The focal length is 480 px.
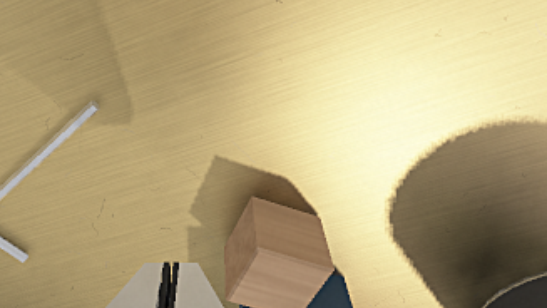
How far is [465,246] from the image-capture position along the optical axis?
22.3 centimetres

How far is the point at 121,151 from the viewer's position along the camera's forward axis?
0.179m

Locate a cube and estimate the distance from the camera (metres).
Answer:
(276, 258), 0.175 metres

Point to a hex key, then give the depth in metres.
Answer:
(19, 178), 0.176 metres

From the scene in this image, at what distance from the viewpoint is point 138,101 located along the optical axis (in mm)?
168

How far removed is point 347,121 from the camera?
0.597 ft
